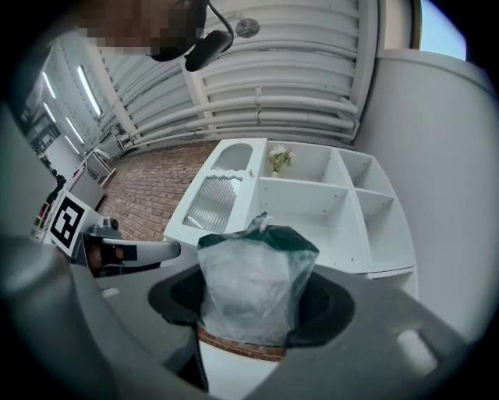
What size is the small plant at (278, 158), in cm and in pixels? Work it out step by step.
True span ≈ 13.9 cm
Edge pixels: (270, 164), (290, 151)
Apparent span = √((290 - 270)² + (164 - 151)²) = 24 px
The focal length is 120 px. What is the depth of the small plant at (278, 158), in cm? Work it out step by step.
Distance = focal length × true span / apparent span = 120 × 13.9 / 24 = 69.5 cm
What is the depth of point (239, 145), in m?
0.699
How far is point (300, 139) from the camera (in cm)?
133.5
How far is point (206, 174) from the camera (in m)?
0.556
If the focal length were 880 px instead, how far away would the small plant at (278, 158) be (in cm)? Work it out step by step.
Distance = focal length × true span / apparent span = 880 × 13.9 / 24 = 509.7 cm
